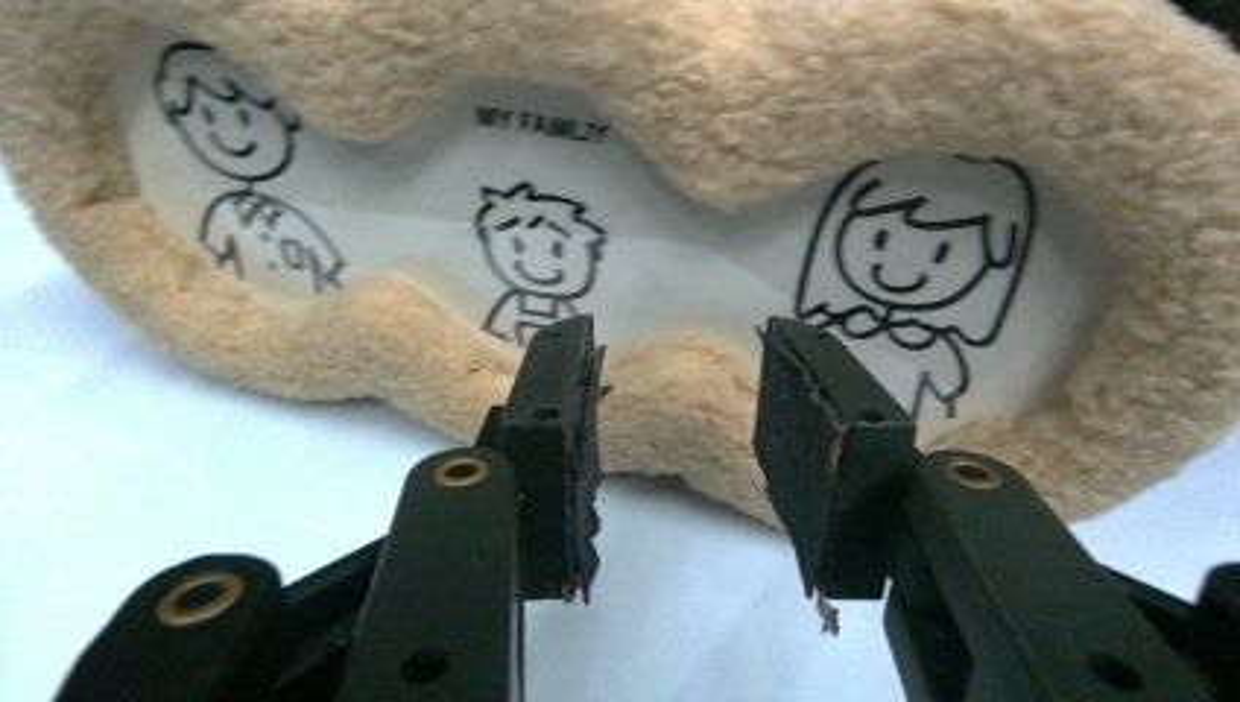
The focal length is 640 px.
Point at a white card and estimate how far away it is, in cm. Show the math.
Pixel: (542, 220)
Endpoints: (135, 165), (1096, 321)
Apparent span = √((1096 − 135)² + (321 − 165)²) = 974 px
Actual span ≈ 23.8 cm
Depth = focal length × actual span ÷ apparent span = 640 × 23.8 ÷ 974 = 15.6 cm
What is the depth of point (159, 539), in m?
0.171
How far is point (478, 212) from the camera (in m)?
0.155
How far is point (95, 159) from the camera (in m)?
0.168
